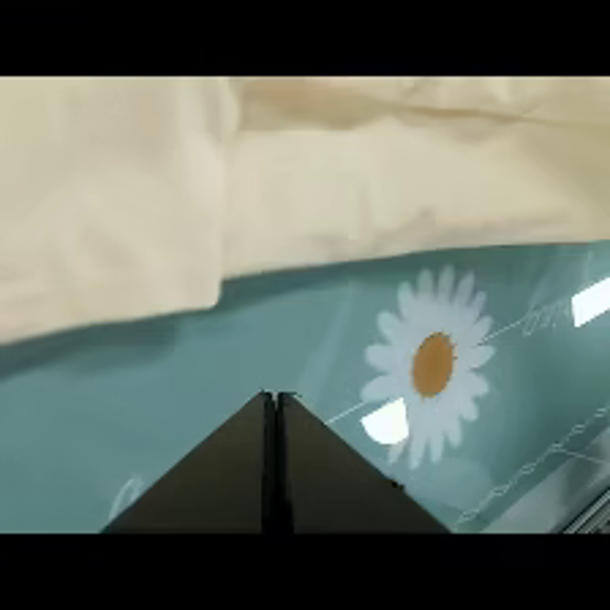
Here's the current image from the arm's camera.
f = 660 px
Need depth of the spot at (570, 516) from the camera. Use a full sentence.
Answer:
Along the camera's viewing axis, the spot at (570, 516) is 20.4 inches out.
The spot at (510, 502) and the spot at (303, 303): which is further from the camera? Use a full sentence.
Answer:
Of the spot at (510, 502) and the spot at (303, 303), the more distant from the viewpoint is the spot at (510, 502).
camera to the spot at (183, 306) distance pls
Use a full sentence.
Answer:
The distance between the lens and the spot at (183, 306) is 11.1 inches.
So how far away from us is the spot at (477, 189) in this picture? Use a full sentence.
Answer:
In this image, the depth of the spot at (477, 189) is roughly 15.5 inches.
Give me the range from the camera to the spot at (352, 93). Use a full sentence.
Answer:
Seen from the camera, the spot at (352, 93) lies at a depth of 12.8 inches.
